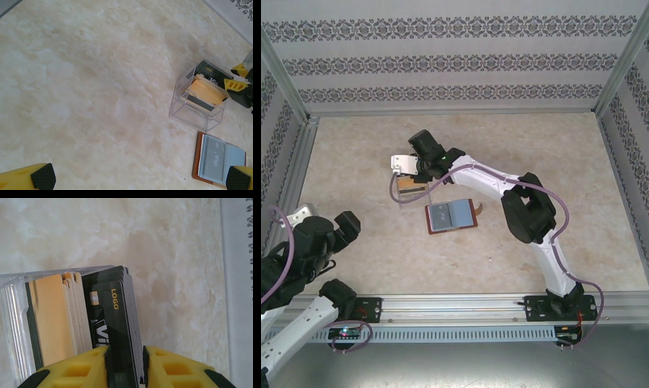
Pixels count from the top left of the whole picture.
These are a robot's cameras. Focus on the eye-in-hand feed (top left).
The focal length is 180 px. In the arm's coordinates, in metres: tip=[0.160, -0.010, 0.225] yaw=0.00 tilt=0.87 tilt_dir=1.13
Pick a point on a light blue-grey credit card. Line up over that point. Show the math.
Light blue-grey credit card: at (214, 156)
Going straight down, the gripper lands at: (79, 167)
Error right in the picture ≈ 0.285 m
Error up in the picture ≈ 0.022 m
Picture right, in the arm's axes = (cos(yaw), sin(yaw)) = (cos(0.00), sin(0.00)) = (1.000, 0.000)
Picture up, in the arm's axes = (-sin(yaw), cos(yaw)) = (0.000, 1.000)
Move = error right × picture right + error up × picture up = 0.285 × (1.000, 0.000) + 0.022 × (0.000, 1.000) = (0.285, 0.022) m
New position = tip + move = (0.160, -0.010) + (0.285, 0.022) = (0.445, 0.012) m
Length of the move = √(0.285² + 0.022²) = 0.286 m
Lined up before moving (within 0.02 m)? 0.286 ≥ 0.02, so no
